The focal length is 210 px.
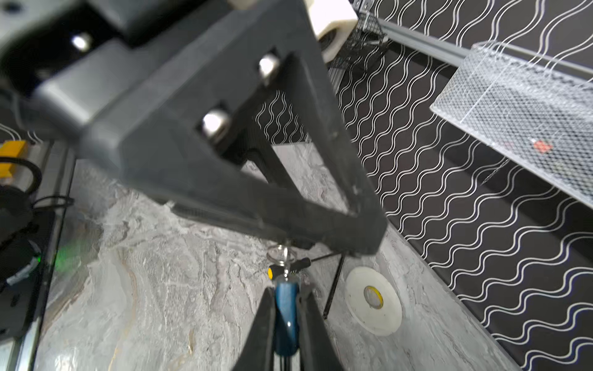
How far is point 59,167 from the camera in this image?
43.7 centimetres

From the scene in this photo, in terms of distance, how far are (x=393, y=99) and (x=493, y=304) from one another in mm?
520

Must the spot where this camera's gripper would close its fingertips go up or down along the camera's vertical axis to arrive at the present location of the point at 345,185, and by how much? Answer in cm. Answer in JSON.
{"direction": "up", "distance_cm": 4.9}

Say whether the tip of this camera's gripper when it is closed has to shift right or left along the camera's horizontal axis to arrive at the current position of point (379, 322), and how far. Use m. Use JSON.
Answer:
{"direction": "right", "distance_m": 0.175}

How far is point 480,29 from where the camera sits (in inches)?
17.06

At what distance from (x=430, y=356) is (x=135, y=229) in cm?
59.0

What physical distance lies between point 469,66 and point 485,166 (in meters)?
0.22

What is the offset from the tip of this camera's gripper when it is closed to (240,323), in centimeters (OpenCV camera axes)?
(-7.3, 16.6, 24.0)

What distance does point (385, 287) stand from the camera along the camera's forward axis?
0.44 metres

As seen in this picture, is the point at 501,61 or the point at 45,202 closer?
the point at 501,61

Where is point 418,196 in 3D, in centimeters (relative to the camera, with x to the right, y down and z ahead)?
(36.4, 4.2, 57.1)

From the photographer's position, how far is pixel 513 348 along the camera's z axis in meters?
0.44

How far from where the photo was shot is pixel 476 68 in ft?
1.12

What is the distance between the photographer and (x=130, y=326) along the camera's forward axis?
0.973ft

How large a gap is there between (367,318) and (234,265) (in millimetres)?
268

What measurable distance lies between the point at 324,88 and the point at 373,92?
2.234ft

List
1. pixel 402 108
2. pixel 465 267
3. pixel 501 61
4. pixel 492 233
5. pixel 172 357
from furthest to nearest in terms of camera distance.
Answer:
pixel 402 108 > pixel 465 267 > pixel 492 233 > pixel 501 61 > pixel 172 357

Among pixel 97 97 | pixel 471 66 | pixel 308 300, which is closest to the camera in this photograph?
pixel 97 97

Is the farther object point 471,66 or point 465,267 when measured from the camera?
point 465,267

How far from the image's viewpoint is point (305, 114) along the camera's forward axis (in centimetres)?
6.8

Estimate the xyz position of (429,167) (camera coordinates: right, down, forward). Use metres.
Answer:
(0.375, -0.031, 0.540)

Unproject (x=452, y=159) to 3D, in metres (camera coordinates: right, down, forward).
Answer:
(0.402, -0.047, 0.498)

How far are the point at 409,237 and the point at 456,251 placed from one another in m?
0.11

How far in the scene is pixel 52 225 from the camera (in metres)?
0.35

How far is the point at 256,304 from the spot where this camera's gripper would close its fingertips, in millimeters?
310

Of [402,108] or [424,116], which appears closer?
[424,116]

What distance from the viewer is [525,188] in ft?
1.32
